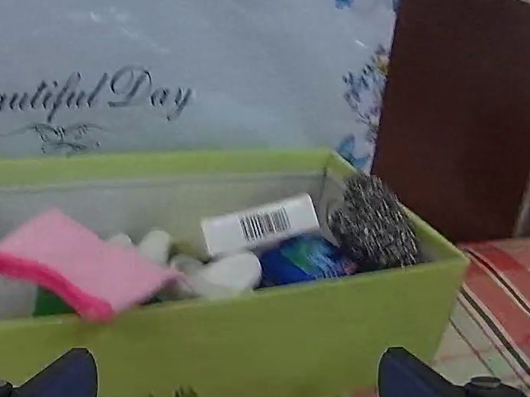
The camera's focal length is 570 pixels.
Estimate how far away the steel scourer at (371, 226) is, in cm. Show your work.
Actual size ≈ 4.5 cm
Opposite edges: (339, 244), (403, 209)
Apparent size = sqrt((403 - 339)^2 + (244 - 209)^2) = 73 px
Depth = focal length * actual size / apparent size = 570 * 4.5 / 73 = 35.1 cm
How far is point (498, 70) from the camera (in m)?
0.458
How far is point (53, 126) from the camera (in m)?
0.349
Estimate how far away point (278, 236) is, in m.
0.301
